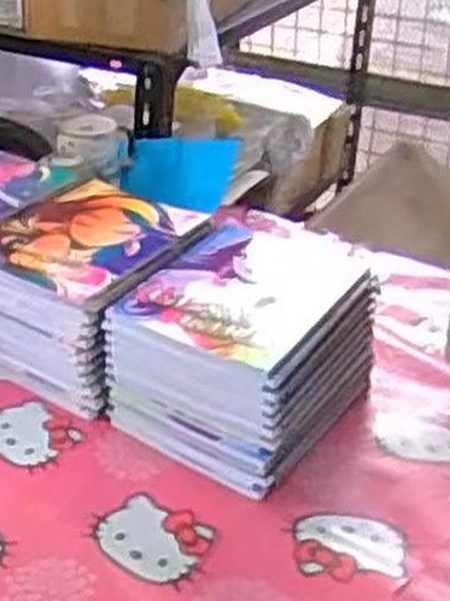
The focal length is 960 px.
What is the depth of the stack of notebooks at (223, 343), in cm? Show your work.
Endpoints: (241, 222), (241, 494)
Real span ≈ 23.3 cm
Apparent span = 494 - 222 = 272 px
Depth = focal length · real span / apparent span = 960 · 23.3 / 272 = 82.2 cm
